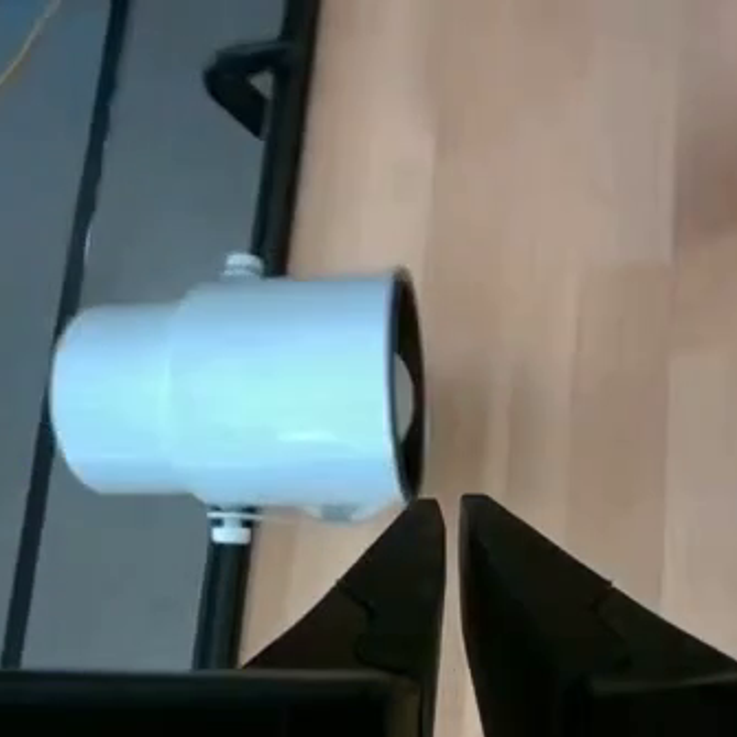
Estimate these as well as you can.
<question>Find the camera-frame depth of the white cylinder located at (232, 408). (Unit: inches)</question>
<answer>11.1 in</answer>
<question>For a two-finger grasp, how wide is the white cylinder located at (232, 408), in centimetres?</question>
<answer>9.9 cm</answer>
